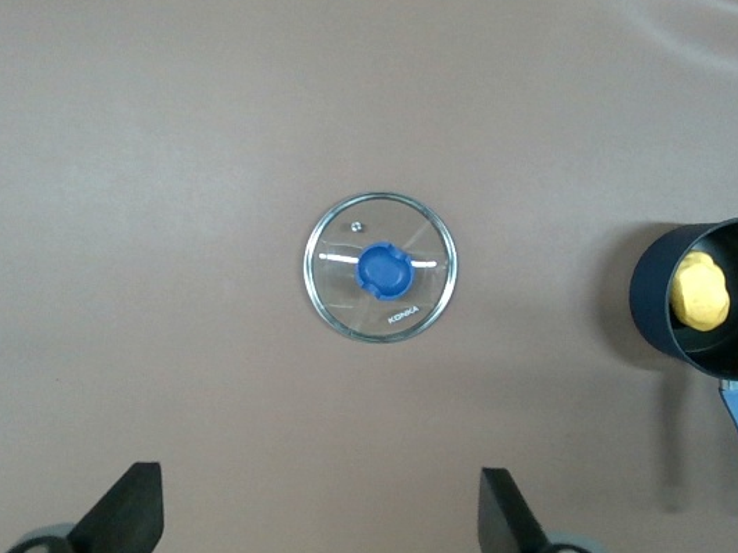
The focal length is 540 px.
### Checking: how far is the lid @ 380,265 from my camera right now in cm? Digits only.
55.1

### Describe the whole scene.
A round glass lid with a blue knob lies near the middle of a plain beige-grey surface. At the right edge is a dark blue pot with a yellow lump inside, partly cut off by the frame. Two dark gripper fingers show at the bottom.

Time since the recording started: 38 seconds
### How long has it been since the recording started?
It has been 38 seconds since the recording started.

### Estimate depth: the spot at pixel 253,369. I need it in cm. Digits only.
61.0

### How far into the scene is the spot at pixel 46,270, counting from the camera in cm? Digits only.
59.1

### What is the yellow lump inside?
The dark blue pot

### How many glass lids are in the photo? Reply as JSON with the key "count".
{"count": 1}

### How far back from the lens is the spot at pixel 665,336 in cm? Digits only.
56.5

